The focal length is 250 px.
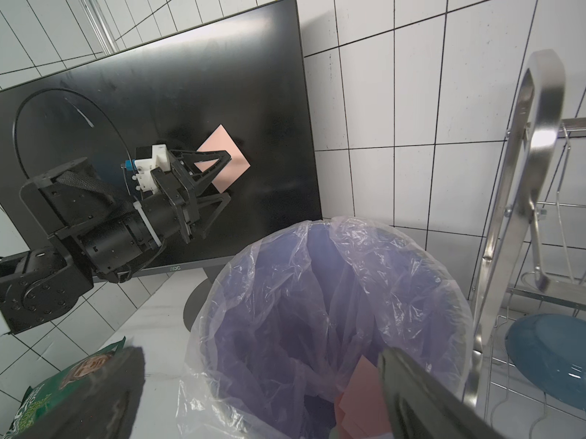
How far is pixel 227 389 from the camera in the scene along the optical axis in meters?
0.21

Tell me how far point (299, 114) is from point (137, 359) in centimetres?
35.8

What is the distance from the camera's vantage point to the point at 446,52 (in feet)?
1.17

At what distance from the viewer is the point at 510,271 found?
9.51 inches

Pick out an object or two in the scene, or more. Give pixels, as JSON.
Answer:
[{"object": "pink sticky note", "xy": [235, 169]}, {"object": "clear liner", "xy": [301, 231]}]

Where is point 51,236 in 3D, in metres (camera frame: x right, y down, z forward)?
(-0.228, 0.015, 0.205)

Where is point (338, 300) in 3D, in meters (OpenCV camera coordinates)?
(0.067, 0.116, 0.389)

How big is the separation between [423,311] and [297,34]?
1.153ft

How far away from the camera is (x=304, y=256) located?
0.36 meters

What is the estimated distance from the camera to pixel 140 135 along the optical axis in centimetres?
38.0

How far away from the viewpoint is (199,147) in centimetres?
39.0

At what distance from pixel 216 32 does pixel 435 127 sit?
351mm

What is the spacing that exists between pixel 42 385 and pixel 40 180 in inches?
24.30

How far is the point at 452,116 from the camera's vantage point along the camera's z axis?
0.40 meters

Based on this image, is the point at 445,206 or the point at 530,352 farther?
the point at 445,206

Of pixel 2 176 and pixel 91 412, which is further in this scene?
pixel 2 176

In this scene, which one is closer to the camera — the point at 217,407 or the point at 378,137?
the point at 217,407

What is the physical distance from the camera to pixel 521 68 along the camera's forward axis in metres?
0.34
